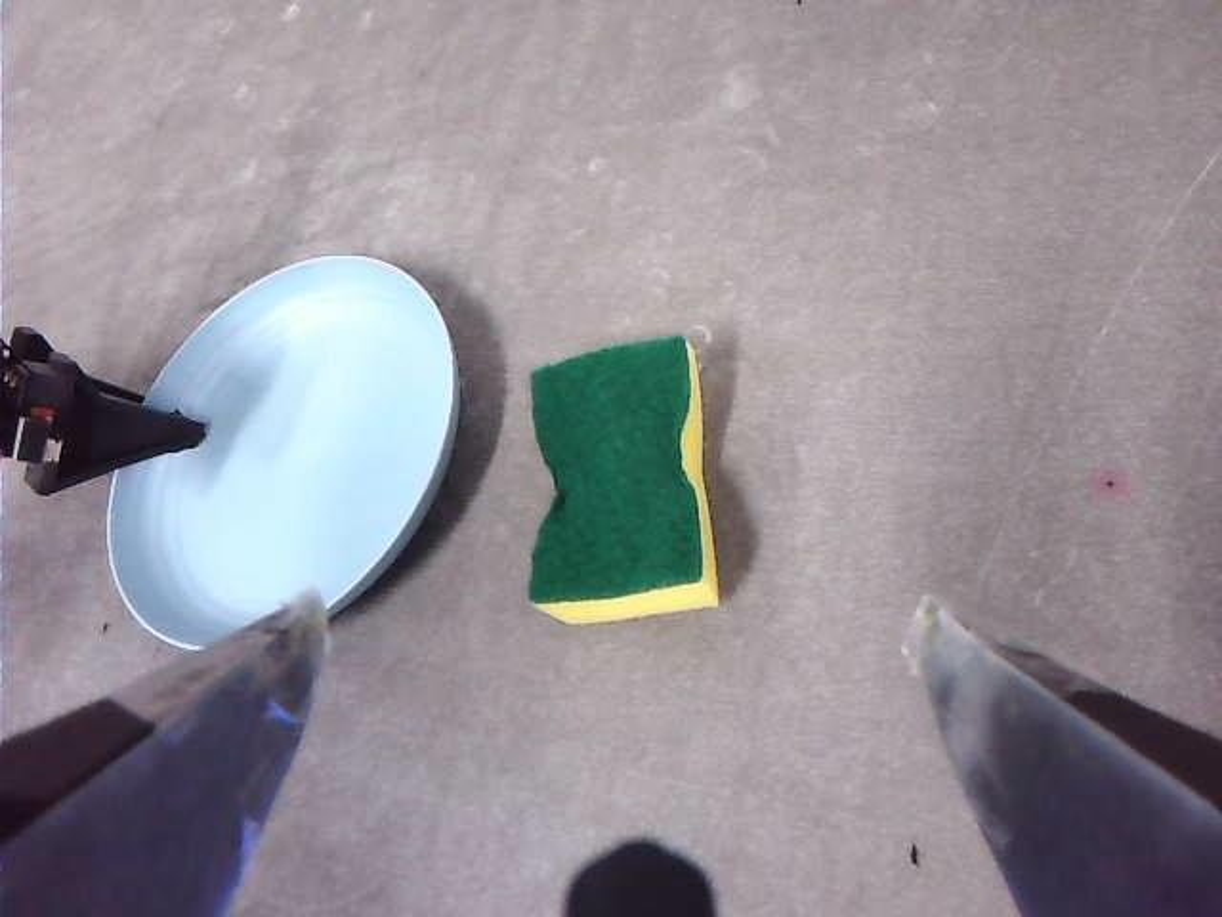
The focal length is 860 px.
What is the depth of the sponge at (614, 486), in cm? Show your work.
True size ≈ 10.2 cm
Edge pixels: (602, 350), (626, 617)
Size in pixels = √((626 - 602)² + (617 - 350)²) = 268 px
Distance from the camera = focal length × true size / size in pixels = 860 × 10.2 / 268 = 32.7 cm
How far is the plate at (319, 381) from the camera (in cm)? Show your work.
True size ≈ 19.8 cm
Edge pixels: (131, 608), (434, 305)
Size in pixels = √((434 - 131)² + (608 - 305)²) = 429 px
Distance from the camera = focal length × true size / size in pixels = 860 × 19.8 / 429 = 39.7 cm
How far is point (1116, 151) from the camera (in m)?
0.32
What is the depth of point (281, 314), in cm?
45.0
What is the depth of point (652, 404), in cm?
31.9
